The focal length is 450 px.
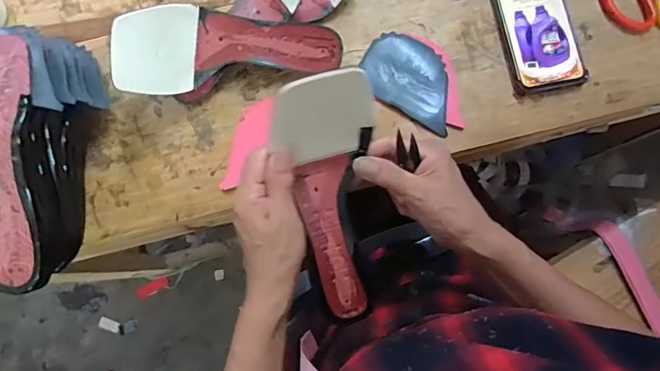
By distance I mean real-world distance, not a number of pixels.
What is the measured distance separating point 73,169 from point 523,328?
443mm

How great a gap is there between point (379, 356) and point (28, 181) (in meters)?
0.341

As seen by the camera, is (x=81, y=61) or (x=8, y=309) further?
(x=8, y=309)

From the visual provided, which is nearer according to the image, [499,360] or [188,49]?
[499,360]

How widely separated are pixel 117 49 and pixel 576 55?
47.7cm

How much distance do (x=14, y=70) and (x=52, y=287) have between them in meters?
0.928

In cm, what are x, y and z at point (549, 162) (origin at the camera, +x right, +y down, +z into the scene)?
(53.1, -5.6, 108.4)

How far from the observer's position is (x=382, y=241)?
60.1 cm

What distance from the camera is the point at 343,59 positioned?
1.678ft

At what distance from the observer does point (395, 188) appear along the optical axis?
1.234ft

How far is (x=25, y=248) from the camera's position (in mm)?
405

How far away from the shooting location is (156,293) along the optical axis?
1.140m

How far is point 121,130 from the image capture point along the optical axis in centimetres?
50.5

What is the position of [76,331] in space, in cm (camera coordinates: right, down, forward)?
(-63.5, 36.6, 112.3)

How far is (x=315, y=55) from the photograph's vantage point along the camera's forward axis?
0.497 metres

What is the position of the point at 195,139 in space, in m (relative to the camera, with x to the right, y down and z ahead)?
(-0.150, -0.051, 0.502)

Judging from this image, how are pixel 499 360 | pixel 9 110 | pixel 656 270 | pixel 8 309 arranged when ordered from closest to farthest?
1. pixel 499 360
2. pixel 9 110
3. pixel 656 270
4. pixel 8 309

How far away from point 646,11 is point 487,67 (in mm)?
199

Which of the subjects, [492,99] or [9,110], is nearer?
[9,110]

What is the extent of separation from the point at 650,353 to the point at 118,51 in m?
0.471

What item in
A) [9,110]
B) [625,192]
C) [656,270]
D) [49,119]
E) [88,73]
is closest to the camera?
[9,110]

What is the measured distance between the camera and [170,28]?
447 millimetres

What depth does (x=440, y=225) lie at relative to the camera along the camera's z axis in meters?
0.377
